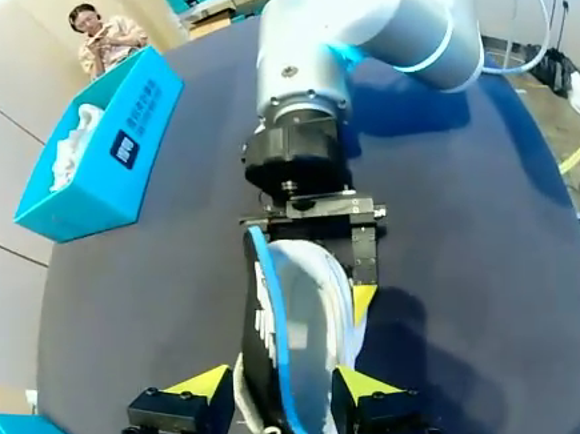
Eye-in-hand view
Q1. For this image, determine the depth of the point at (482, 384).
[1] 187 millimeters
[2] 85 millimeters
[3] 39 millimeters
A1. [1] 187 millimeters

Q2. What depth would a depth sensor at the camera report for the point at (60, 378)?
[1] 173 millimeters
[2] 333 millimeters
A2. [2] 333 millimeters

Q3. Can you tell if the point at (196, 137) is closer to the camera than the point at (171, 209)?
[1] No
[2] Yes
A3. [1] No

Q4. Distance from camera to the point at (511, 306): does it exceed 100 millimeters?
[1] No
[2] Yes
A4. [2] Yes

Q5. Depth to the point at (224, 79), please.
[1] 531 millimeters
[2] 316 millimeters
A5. [1] 531 millimeters

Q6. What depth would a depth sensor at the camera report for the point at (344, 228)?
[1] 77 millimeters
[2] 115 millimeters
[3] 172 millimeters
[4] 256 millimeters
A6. [4] 256 millimeters

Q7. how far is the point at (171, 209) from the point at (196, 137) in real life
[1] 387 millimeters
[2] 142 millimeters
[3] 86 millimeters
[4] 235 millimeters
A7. [2] 142 millimeters

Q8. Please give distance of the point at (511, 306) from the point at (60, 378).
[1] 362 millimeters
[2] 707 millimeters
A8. [2] 707 millimeters

